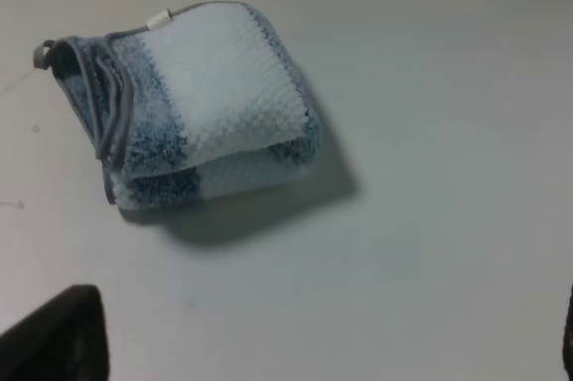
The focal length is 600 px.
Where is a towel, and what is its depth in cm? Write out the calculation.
Pixel: (193, 106)
Edge pixels: (86, 131), (302, 78)
Apparent span = √((302 − 86)² + (131 − 78)²) = 222 px
Real span ≈ 16.3 cm
Depth = focal length × real span / apparent span = 600 × 16.3 / 222 = 44.1 cm
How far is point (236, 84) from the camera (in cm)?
43.0
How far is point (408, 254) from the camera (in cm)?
43.7
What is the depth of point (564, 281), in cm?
42.4
